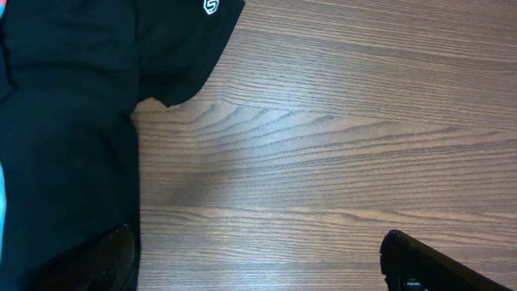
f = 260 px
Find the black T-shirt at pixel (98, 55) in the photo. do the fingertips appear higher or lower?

lower

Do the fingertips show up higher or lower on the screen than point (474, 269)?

higher

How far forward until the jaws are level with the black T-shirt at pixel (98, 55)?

198 millimetres

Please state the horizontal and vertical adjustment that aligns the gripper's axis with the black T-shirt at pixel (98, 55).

left: 159 millimetres, up: 40 millimetres

